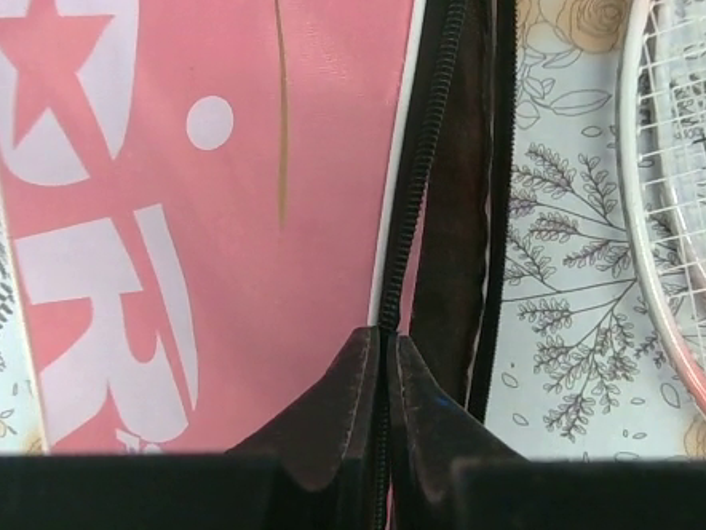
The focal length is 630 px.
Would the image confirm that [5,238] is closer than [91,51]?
No

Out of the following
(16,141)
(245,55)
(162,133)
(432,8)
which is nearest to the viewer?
(432,8)

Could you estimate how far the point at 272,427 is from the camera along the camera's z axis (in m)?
0.09

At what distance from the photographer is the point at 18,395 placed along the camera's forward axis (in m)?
0.29

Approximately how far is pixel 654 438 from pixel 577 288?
0.06 m

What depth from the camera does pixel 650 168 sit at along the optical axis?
0.20 metres

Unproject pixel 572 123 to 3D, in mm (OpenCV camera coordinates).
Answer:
(77, -50, 216)

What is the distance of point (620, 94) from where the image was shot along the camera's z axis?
0.19 metres

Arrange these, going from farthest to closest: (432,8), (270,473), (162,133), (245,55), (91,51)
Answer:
1. (91,51)
2. (162,133)
3. (245,55)
4. (432,8)
5. (270,473)

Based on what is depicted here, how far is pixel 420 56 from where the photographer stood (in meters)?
0.14

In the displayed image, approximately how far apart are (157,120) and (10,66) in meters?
0.09

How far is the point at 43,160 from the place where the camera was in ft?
0.83

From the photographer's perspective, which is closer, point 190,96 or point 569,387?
point 190,96

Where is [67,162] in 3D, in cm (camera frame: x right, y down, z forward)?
(-11.0, -4.0, 24.8)

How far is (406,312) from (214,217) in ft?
0.25

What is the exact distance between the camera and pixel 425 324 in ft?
0.53

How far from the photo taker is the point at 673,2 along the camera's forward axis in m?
0.20

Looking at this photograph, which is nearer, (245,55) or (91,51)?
(245,55)

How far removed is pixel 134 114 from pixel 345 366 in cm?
14.4

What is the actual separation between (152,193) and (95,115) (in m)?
0.04

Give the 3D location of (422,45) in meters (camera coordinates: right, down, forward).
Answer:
(0.015, -0.048, 0.137)

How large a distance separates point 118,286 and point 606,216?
18.3 centimetres

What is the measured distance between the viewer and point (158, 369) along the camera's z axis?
9.27 inches
